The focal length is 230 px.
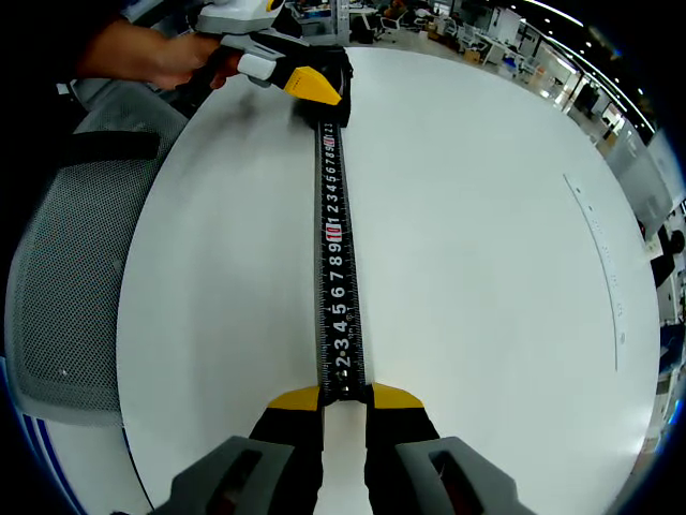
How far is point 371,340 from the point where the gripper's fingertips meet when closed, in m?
0.025

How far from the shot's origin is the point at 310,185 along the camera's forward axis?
6.88 inches

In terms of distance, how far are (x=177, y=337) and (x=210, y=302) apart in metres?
0.043

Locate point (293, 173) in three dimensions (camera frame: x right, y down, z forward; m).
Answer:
(-0.046, -0.086, 0.180)

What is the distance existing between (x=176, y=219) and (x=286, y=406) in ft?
0.640

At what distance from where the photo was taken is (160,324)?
0.448 feet

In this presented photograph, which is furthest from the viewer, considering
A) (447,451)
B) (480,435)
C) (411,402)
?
(480,435)

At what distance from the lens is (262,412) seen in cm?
12.0

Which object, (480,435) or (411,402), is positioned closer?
(411,402)

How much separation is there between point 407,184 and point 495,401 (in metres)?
0.186

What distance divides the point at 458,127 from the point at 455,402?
0.925ft

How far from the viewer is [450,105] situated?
0.225m

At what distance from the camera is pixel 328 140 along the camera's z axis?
178 mm

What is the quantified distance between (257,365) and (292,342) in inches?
1.12

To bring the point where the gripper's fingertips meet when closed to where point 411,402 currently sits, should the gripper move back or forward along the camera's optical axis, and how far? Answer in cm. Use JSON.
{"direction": "back", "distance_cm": 4.3}

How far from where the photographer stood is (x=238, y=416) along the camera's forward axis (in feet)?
0.389

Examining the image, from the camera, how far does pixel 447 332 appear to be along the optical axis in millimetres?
138

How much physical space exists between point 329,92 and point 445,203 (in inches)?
5.38

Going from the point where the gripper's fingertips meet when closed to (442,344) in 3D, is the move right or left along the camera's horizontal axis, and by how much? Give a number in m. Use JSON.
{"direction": "right", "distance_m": 0.059}

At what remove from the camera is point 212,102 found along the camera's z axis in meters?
0.249

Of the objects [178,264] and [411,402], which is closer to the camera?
[411,402]

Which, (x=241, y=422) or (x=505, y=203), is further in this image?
(x=505, y=203)

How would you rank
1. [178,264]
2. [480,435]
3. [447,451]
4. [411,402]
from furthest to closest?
[178,264], [480,435], [411,402], [447,451]

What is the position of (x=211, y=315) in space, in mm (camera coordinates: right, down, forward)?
(-97, 31, 141)

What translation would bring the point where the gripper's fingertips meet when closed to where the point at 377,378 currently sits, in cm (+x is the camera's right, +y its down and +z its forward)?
(1.5, 0.3, 0.4)

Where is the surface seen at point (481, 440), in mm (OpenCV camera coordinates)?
(99, 123, 110)

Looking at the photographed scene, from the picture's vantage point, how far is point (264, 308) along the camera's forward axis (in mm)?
143
